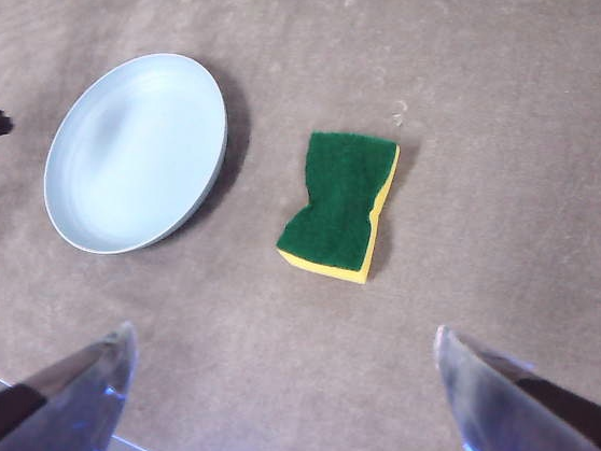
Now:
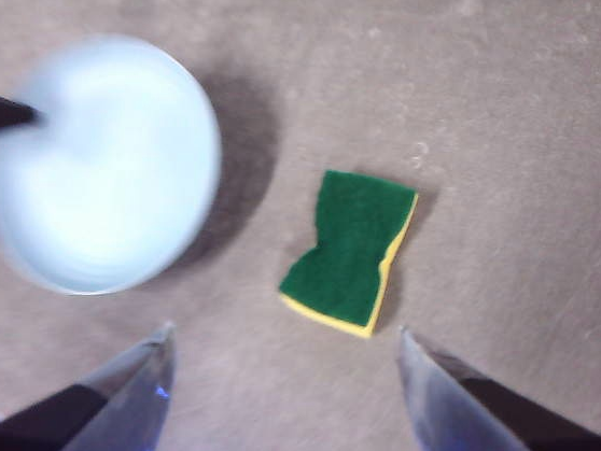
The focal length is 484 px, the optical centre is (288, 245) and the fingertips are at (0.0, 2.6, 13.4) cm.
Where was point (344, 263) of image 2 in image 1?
[336, 215]
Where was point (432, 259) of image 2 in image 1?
[418, 207]
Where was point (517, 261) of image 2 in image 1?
[497, 199]
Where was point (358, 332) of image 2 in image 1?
[353, 279]
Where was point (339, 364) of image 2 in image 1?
[339, 310]
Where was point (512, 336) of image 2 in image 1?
[496, 268]
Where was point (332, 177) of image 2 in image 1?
[318, 138]
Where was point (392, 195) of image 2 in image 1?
[375, 148]
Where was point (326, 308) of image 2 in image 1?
[322, 258]
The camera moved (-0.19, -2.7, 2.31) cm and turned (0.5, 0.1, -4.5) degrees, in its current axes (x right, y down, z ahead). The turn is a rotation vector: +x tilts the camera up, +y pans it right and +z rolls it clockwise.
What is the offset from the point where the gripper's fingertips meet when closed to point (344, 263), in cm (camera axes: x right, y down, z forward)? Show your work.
In image 1: (336, 215)
Lens distortion: small
With the camera's turn undone = (336, 215) rotated by (-0.5, -0.1, 4.5) degrees = (337, 223)
Parallax in y = 223 - 263 = -40 px
Pixels from centre = 223 - 245 = -22 px
Depth = (focal length * move down - pixels from centre * move ahead) / parallax = (484 * (-2.7) - (-22) * 2.31) / (-40) = (-1306.8 - (-50.82)) / (-40) = -1255.98 / (-40) = 31.4 cm
Right of the camera = (x - centre x) * depth / focal length = (344 - 288) * 31.4 / 484 = 3.6 cm
Down from the camera = (y - centre y) * depth / focal length = (263 - 245) * 31.4 / 484 = 1.2 cm
From the fingertips = (right, down, depth) - fingertips = (3.6, 1.2, 31.4) - (0.0, 2.6, 13.4) = (3.6, -1.4, 18.0) cm
Is that point where the fingertips would close? no
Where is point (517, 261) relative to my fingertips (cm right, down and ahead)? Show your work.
In image 1: (497, 199)
Lens distortion: small
With the camera's turn undone = (497, 199) rotated by (-0.5, -0.1, 4.5) degrees = (499, 220)
Parallax in y = 220 - 261 = -41 px
Pixels from centre = 220 - 245 = -25 px
Depth = (focal length * move down - pixels from centre * move ahead) / parallax = (484 * (-2.7) - (-25) * 2.31) / (-41) = (-1306.8 - (-57.75)) / (-41) = -1249.05 / (-41) = 30.5 cm
Right of the camera ≈ 14.3 cm
Down from the camera ≈ 0.9 cm
From the fingertips = (right, down, depth) - fingertips = (14.3, 0.9, 30.5) - (0.0, 2.6, 13.4) = (14.3, -1.7, 17.1) cm
Is that point where the fingertips would close? no
